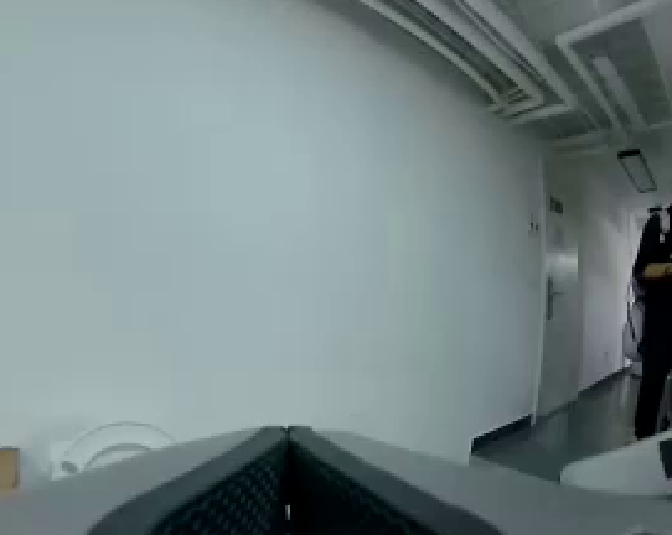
Prompt: I'd like the distance from the camera to the spot at [281, 315].
A. 465 mm
B. 1349 mm
C. 273 mm
D. 792 mm
Response: B.

Prompt: Estimate the camera's range to the spot at [199, 390].
A. 1136 mm
B. 2010 mm
C. 6296 mm
D. 3557 mm
Response: A.

Prompt: Distance from the spot at [199, 390] to the spot at [189, 239]?
A. 738 mm
B. 1092 mm
C. 499 mm
D. 1616 mm
Response: C.

Prompt: closest to cam between the spot at [283, 315] and the spot at [189, 239]?
A. the spot at [283, 315]
B. the spot at [189, 239]
Response: B.

Prompt: Give me the direct distance from the spot at [283, 315] to the spot at [321, 204].
A. 818 mm
B. 2426 mm
C. 475 mm
D. 1409 mm
Response: C.

Prompt: The spot at [321, 204] is further than the spot at [184, 471] by how much?
A. 753 mm
B. 2665 mm
C. 1417 mm
Response: C.

